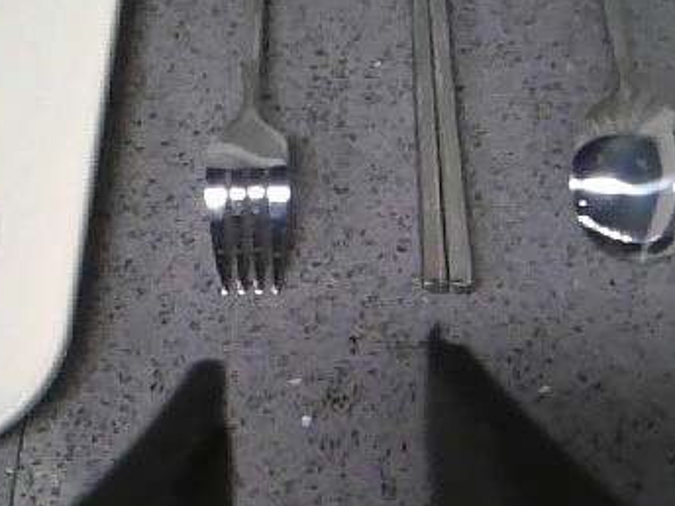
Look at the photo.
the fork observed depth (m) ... 0.273
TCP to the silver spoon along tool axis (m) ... 0.161
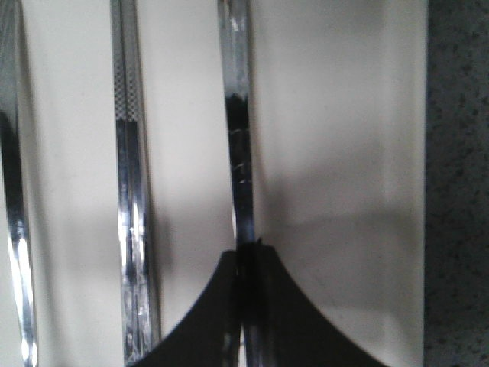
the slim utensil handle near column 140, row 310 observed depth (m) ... 0.136
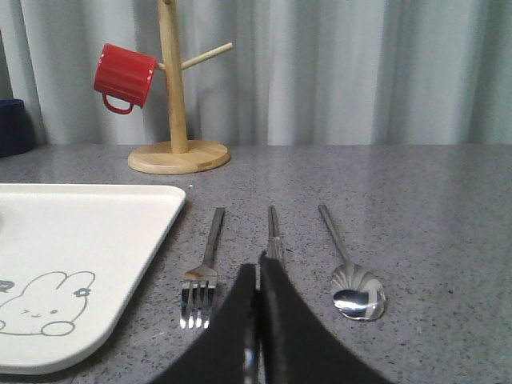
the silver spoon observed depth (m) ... 0.275
